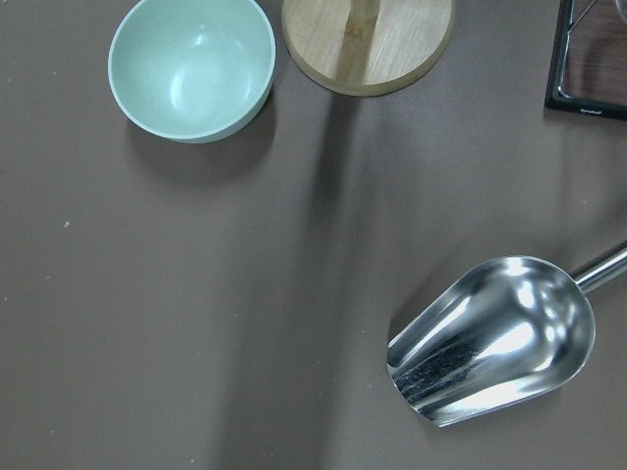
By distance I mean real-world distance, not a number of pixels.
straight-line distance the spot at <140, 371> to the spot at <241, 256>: 5.0 inches
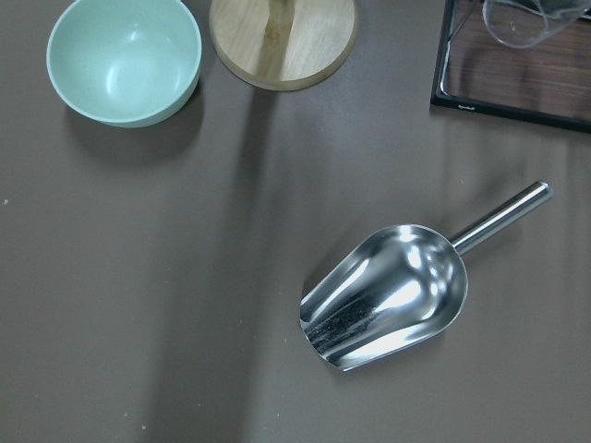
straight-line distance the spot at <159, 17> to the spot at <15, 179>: 8.2 inches
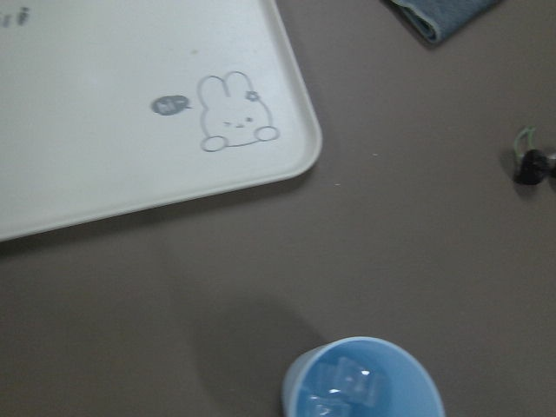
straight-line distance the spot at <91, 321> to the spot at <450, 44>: 15.2 inches
